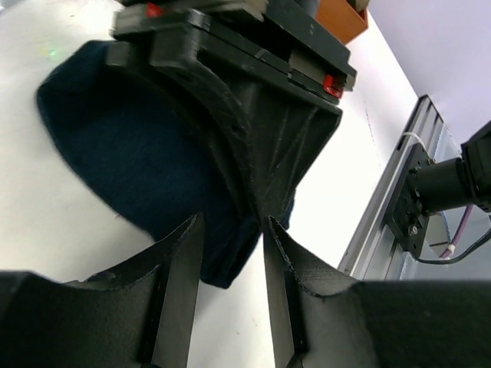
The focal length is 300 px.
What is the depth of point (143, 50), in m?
0.120
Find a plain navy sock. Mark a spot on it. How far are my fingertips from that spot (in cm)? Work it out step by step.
Where the fingertips would meet: pixel (232, 221), depth ≈ 14.9 cm
Plain navy sock: pixel (123, 153), depth ≈ 17.9 cm
Ahead = object depth - fingertip depth = 17.9 - 14.9 = 3.0 cm
Right of the fingertips ≈ -6.6 cm
Down from the fingertips ≈ -3.7 cm
Total distance = √(ahead² + right² + down²) = √(3.0² + (-6.6)² + (-3.7)²) = 8.1 cm
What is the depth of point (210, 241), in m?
0.185
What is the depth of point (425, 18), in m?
0.526
